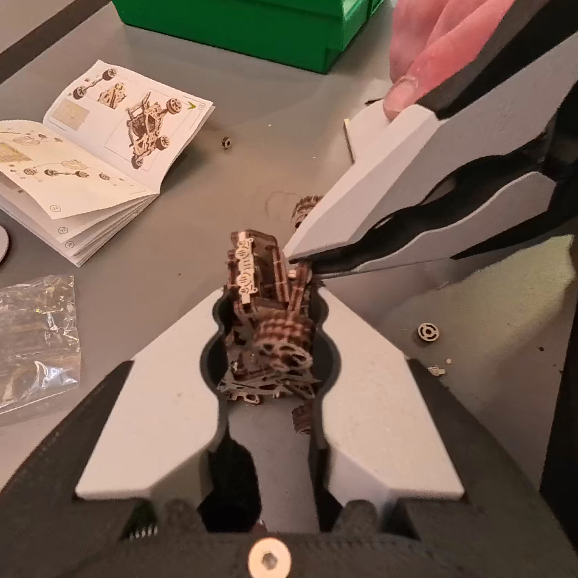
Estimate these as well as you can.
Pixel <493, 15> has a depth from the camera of 121 mm.
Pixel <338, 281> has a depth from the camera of 247 mm.
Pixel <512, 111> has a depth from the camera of 112 mm.
